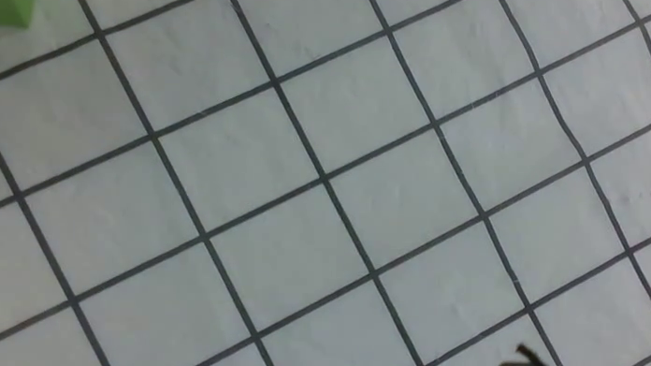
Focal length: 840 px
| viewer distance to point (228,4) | 12.4 in. |
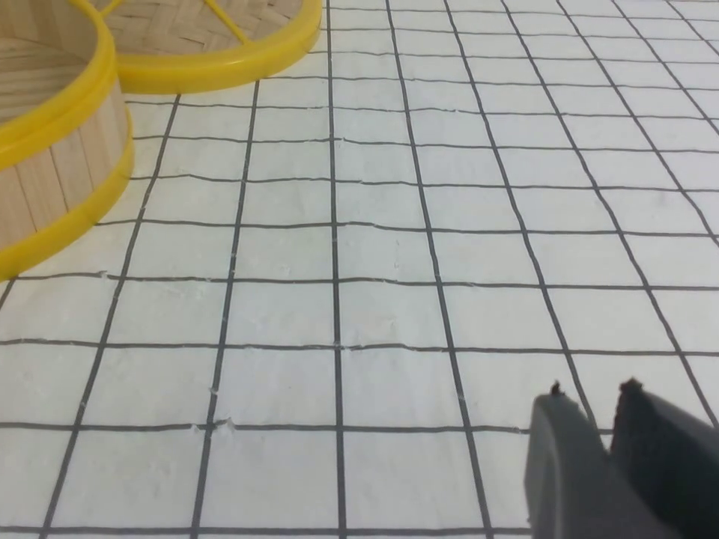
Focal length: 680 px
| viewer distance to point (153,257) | 12.4 in. |
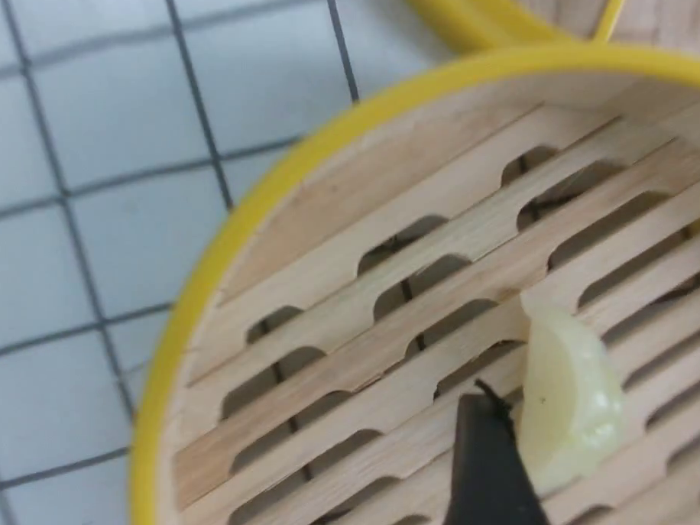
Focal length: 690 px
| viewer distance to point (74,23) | 10.0 in. |
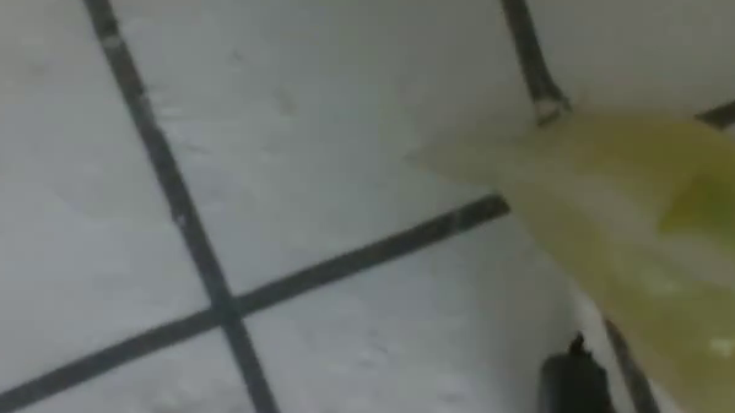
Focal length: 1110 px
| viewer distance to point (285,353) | 5.0 in. |
